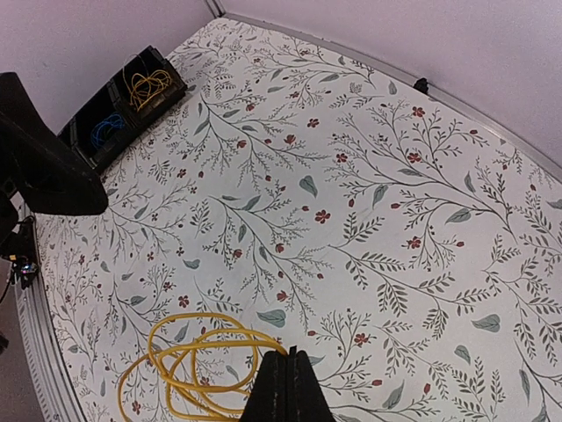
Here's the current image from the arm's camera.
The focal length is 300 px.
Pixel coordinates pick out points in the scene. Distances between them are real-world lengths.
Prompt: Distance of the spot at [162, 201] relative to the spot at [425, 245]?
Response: About 0.367 m

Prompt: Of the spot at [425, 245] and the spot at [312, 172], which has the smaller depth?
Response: The spot at [425, 245]

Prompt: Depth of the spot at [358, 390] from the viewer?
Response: About 0.249 m

